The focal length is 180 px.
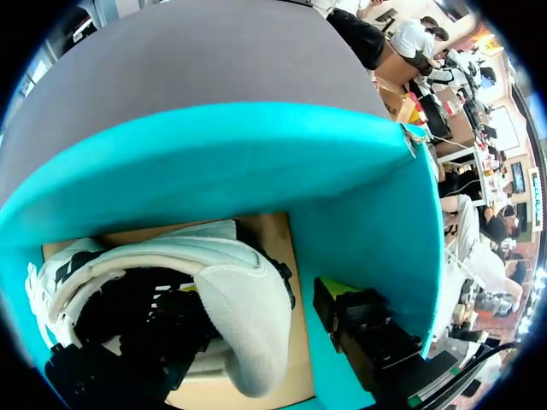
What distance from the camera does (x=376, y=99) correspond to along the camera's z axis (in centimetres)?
24.1

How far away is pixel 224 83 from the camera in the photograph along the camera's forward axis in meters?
0.174

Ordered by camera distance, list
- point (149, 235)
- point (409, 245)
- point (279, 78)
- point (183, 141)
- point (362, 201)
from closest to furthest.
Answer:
point (183, 141) → point (409, 245) → point (362, 201) → point (149, 235) → point (279, 78)

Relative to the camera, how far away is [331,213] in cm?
9.8

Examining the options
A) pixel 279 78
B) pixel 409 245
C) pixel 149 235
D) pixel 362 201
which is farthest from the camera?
pixel 279 78

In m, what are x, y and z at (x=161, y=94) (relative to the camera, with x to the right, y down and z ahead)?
(-0.132, -0.137, 0.154)

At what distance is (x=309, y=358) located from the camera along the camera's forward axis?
0.159m

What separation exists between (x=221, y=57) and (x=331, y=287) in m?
0.286

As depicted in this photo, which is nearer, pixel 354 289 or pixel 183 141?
pixel 183 141

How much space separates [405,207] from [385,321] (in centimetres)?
4.7

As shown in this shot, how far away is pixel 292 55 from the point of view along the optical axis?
0.676 ft

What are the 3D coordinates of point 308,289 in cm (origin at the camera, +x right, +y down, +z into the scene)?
(3.3, 7.1, 14.6)

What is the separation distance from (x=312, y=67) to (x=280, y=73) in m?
0.062

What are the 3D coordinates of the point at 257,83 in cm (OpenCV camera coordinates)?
(-1.8, -15.6, 18.4)

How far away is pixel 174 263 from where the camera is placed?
0.199 ft

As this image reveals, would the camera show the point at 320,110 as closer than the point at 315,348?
Yes

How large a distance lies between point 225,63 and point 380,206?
0.248 m

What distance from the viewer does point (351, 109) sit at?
0.712 feet

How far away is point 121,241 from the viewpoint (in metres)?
0.125

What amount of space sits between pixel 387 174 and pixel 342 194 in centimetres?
3.1

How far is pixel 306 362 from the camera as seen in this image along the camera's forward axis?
157 millimetres

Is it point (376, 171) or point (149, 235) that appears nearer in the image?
point (376, 171)

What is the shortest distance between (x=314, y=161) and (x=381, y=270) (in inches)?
2.17
